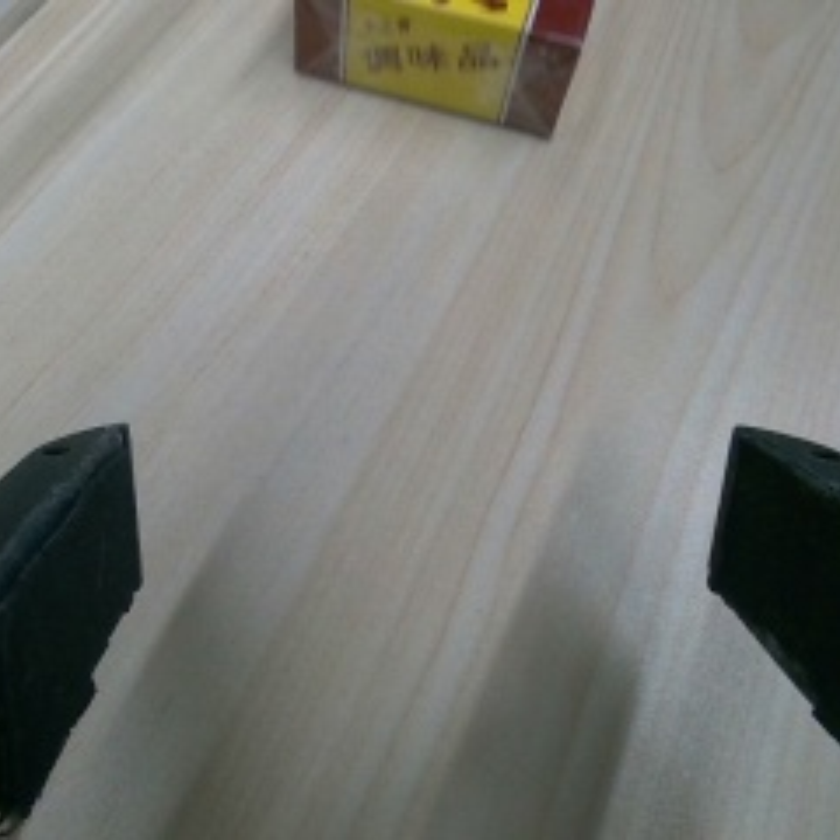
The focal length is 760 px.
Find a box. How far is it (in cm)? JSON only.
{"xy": [470, 57], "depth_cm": 15.4}
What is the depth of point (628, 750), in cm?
11.2
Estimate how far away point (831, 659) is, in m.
0.078
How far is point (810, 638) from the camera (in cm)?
8.1
